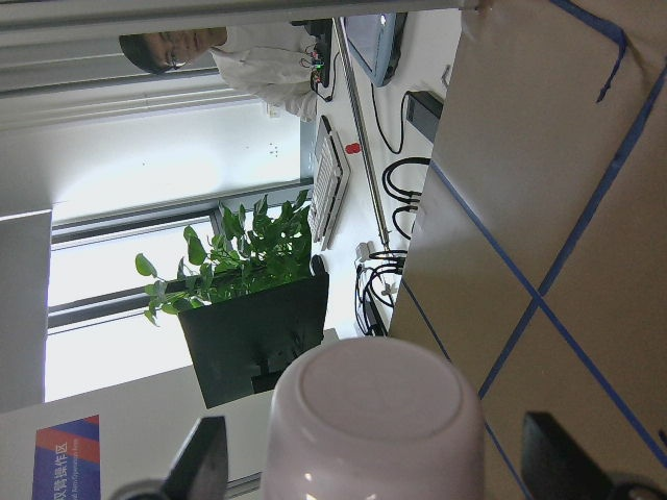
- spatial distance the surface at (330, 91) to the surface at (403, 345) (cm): 112
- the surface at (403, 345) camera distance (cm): 15
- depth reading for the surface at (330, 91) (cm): 118
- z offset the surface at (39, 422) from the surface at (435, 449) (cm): 234
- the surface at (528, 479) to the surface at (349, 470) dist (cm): 6
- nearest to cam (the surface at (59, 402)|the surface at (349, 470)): surface at (349, 470)
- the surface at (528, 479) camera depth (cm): 14
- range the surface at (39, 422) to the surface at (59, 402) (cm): 13
